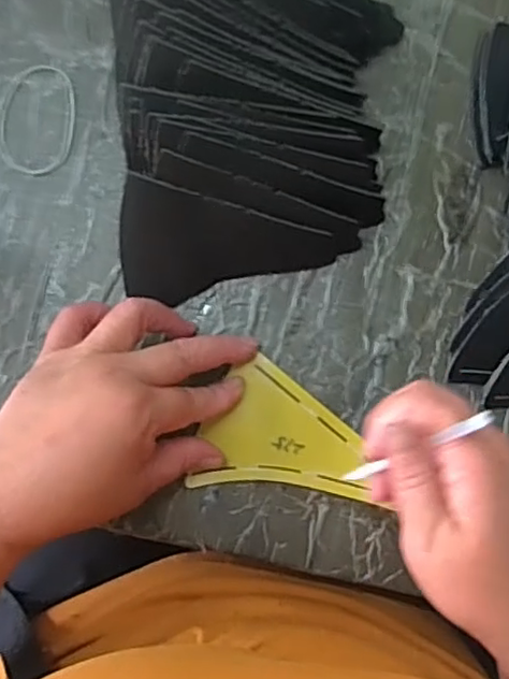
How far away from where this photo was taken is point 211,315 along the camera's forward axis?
1.319 ft

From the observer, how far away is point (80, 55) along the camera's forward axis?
0.43 meters

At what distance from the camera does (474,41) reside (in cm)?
43.6

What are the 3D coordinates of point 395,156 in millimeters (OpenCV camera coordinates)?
(91, -115, 419)

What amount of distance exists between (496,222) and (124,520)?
28.9cm

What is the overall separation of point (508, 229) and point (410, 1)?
0.531ft

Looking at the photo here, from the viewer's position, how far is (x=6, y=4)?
1.428ft

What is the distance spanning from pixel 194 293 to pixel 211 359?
0.05 meters

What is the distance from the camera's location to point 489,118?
40.8cm

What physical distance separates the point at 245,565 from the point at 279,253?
196 mm

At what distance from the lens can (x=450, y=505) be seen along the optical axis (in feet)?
0.91

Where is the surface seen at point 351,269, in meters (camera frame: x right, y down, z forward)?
(0.062, -0.043, 0.410)

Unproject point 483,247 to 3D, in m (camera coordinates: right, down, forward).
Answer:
(0.146, -0.057, 0.410)

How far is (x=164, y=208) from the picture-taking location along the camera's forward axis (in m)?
0.38

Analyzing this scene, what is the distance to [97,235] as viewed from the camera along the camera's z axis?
414 millimetres

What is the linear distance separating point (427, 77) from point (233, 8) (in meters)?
0.14

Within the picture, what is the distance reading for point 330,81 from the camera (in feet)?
1.29

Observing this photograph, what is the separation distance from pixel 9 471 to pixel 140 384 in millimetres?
71
